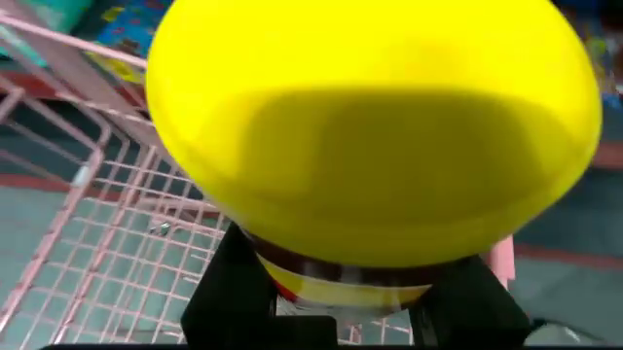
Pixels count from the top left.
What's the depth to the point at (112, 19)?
~54.1 centimeters.
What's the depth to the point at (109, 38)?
~52.8 centimeters.
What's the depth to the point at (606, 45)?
~51.2 centimeters.
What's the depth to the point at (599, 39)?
~51.4 centimeters.
